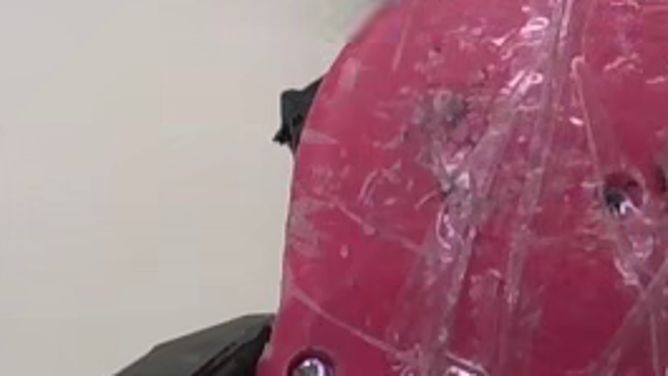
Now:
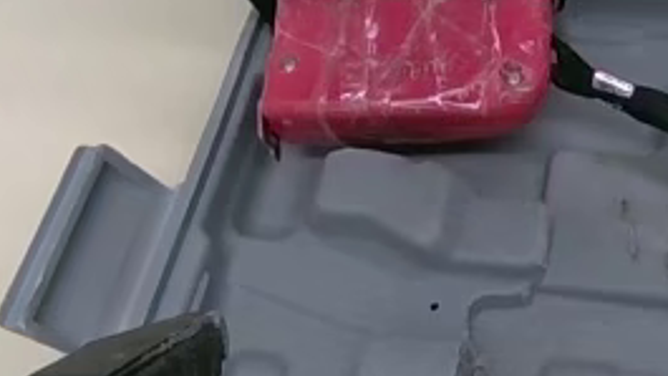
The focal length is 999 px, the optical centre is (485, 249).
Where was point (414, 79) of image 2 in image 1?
moved
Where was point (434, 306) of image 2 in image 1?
out of view
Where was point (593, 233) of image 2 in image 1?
out of view
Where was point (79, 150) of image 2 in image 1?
out of view
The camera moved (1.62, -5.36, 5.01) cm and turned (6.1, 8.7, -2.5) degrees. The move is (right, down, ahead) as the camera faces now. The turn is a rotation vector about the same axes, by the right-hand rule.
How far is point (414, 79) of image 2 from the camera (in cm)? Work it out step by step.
Match in image 1: it moved, so can't triangulate
Depth by eye ≈ 19.6 cm
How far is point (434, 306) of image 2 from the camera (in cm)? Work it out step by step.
Match in image 1: out of view, so can't triangulate
Depth by eye ≈ 19.3 cm
